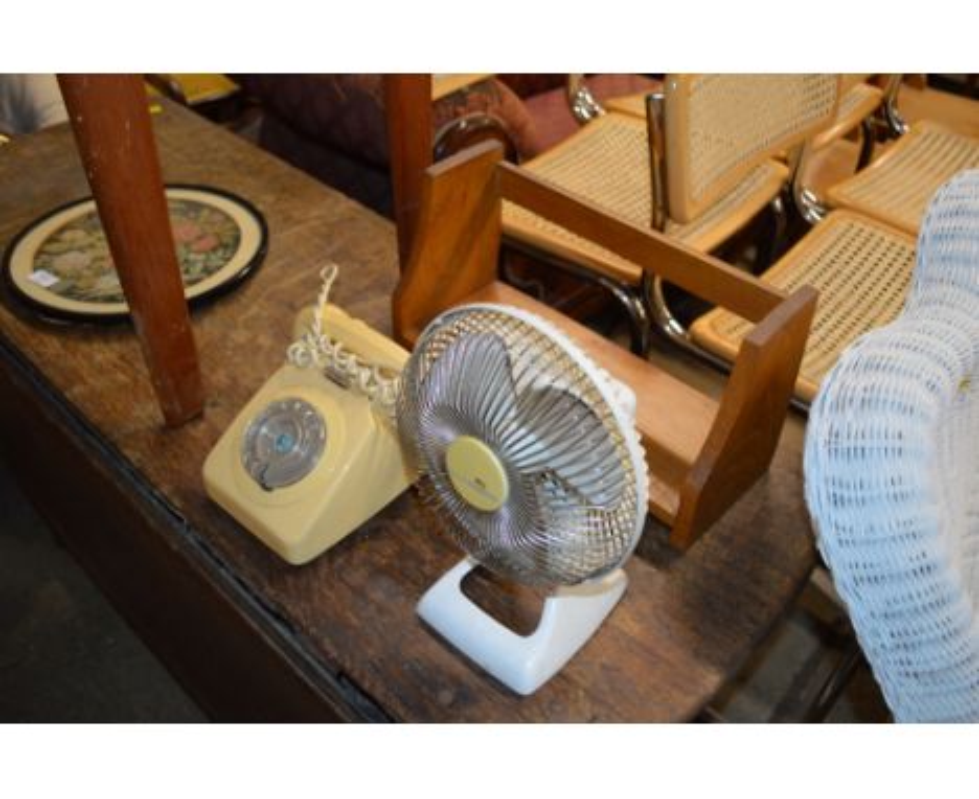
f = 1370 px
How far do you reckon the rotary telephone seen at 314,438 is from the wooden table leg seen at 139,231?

26 cm.

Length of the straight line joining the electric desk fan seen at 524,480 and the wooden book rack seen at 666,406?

37 cm.

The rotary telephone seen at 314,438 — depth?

131 cm.

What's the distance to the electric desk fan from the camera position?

108 cm.

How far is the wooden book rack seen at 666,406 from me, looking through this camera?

141 cm.

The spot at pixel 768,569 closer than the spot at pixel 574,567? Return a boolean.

False

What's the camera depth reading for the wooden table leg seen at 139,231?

129 cm.

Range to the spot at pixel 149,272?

132 cm.

